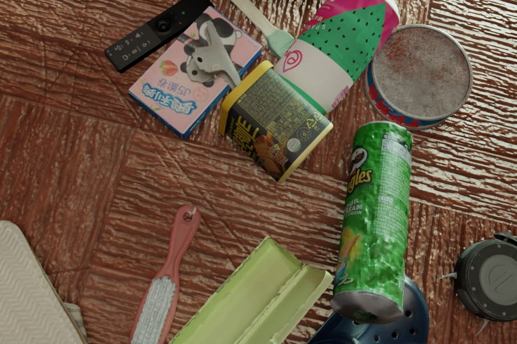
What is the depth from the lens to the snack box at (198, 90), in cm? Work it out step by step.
Opposite edges: (236, 26), (155, 116)
Real span across the view ≈ 15.1 cm
Span in pixels = √((236 − 155)² + (116 − 26)²) = 121 px
Focal length ≈ 560 px
Distance = focal length × real span / span in pixels = 560 × 15.1 / 121 = 69.9 cm
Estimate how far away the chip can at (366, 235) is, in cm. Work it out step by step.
Opposite edges: (376, 121), (366, 322)
Real span across the view ≈ 21.9 cm
Span in pixels = √((376 − 366)² + (322 − 121)²) = 201 px
Distance = focal length × real span / span in pixels = 560 × 21.9 / 201 = 61.0 cm
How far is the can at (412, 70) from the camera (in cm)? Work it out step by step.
Opposite edges: (364, 77), (472, 77)
Real span across the view ≈ 13.8 cm
Span in pixels = 472 − 364 = 108 px
Distance = focal length × real span / span in pixels = 560 × 13.8 / 108 = 71.6 cm
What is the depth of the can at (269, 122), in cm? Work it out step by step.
Opposite edges: (231, 90), (305, 158)
Real span across the view ≈ 11.4 cm
Span in pixels = √((305 − 231)² + (158 − 90)²) = 100 px
Distance = focal length × real span / span in pixels = 560 × 11.4 / 100 = 63.8 cm
